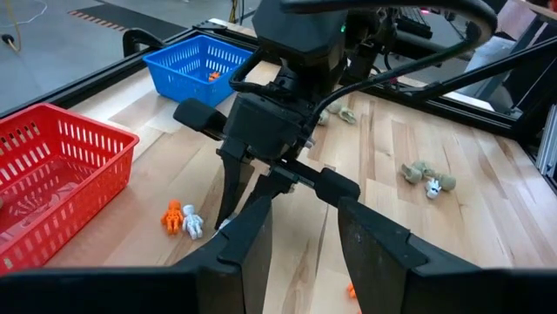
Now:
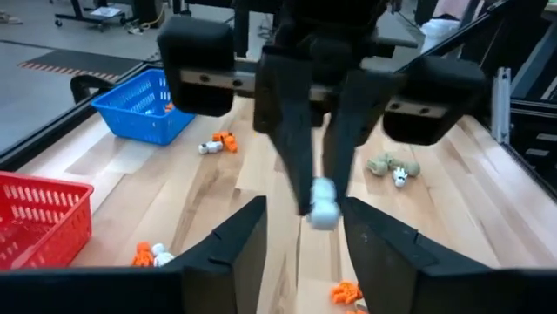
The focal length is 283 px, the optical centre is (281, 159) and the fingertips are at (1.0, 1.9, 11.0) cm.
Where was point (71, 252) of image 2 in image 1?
[108, 196]
